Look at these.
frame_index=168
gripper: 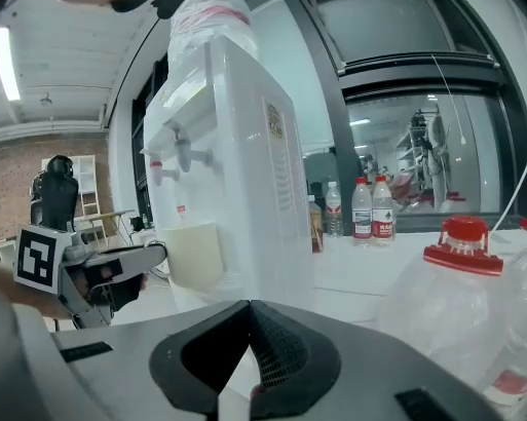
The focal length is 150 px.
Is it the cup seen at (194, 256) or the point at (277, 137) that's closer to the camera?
From the camera's viewpoint, the closer of the cup seen at (194, 256) and the point at (277, 137) is the cup seen at (194, 256).
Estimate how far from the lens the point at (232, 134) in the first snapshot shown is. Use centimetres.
The camera's distance to the point at (232, 134) in the first snapshot shown comes out to 17.8 cm.
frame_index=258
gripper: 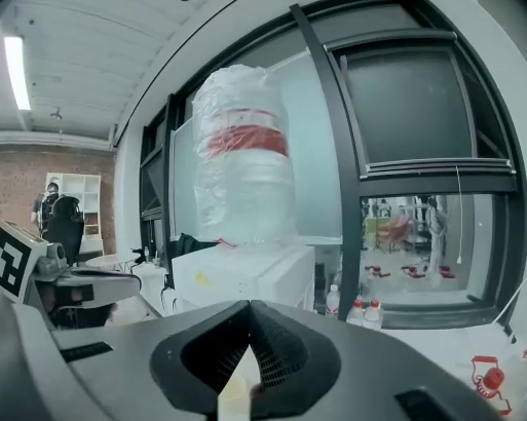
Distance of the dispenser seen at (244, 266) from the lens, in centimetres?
The photo places the dispenser seen at (244, 266) at a depth of 25.7 cm.
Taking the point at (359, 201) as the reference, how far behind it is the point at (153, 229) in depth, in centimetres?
Measured from the camera, the point at (153, 229) sits behind the point at (359, 201) by 131.3 cm.
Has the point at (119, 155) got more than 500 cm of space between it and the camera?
No
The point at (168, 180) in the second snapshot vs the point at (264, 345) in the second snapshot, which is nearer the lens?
Of the point at (168, 180) in the second snapshot and the point at (264, 345) in the second snapshot, the camera is closer to the point at (264, 345) in the second snapshot.
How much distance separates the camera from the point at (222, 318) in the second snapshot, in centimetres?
Judging by eye, the point at (222, 318) in the second snapshot is 7.2 cm from the camera.
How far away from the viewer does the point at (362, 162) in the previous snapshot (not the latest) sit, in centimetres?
Relative to the camera, the point at (362, 162) in the previous snapshot (not the latest) sits at a depth of 66.0 cm.
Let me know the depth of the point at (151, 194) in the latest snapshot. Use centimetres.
Seen from the camera, the point at (151, 194) in the latest snapshot lies at a depth of 189.9 cm.
